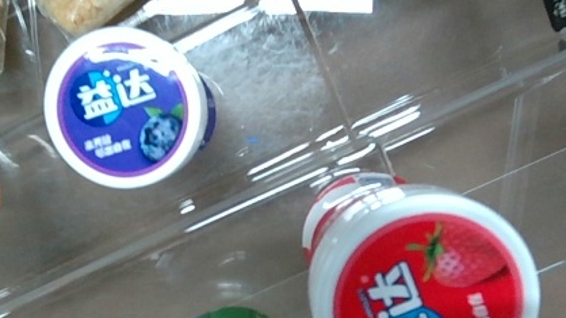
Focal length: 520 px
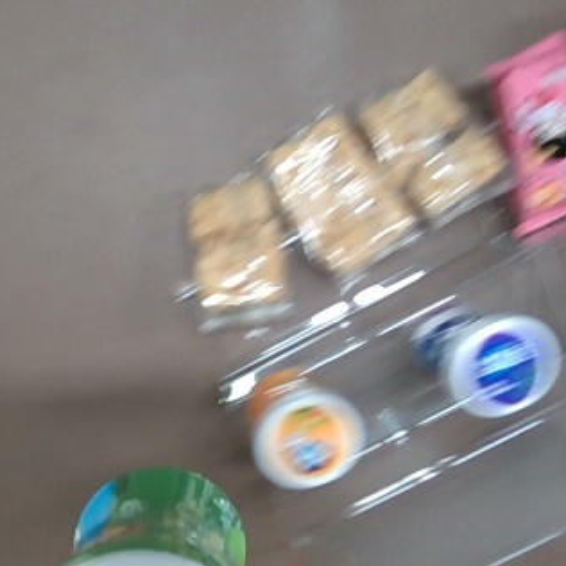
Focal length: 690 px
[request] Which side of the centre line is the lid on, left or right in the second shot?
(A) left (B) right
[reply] (B) right
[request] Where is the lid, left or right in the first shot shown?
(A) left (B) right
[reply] (A) left
